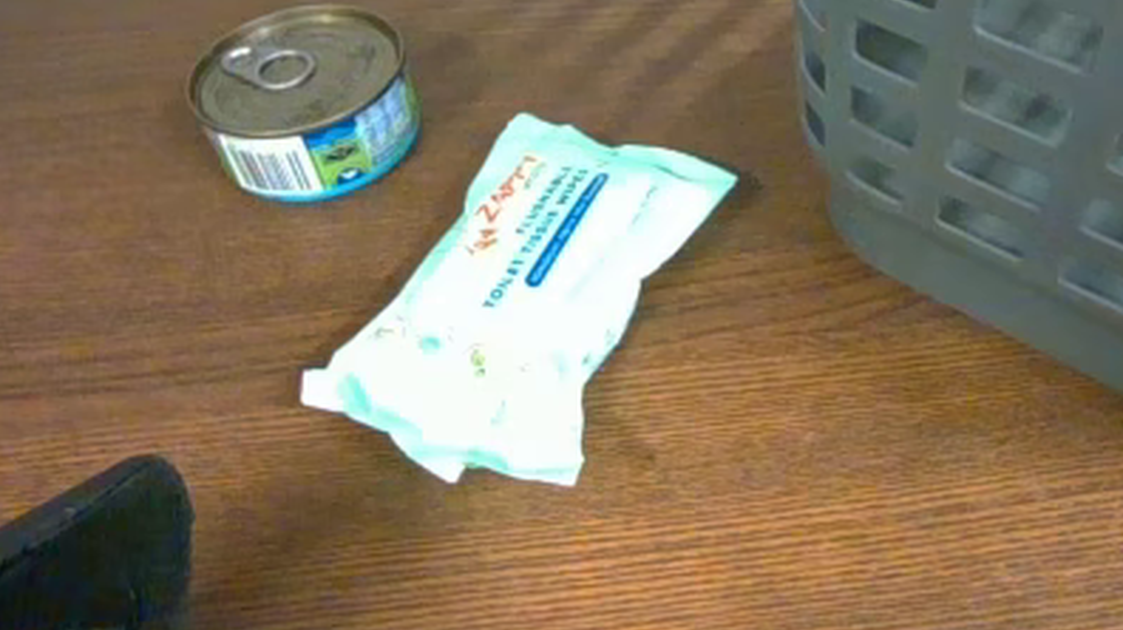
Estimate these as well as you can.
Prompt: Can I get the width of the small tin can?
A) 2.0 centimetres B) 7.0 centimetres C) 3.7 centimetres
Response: B

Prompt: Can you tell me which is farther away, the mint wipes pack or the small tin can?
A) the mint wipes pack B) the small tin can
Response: B

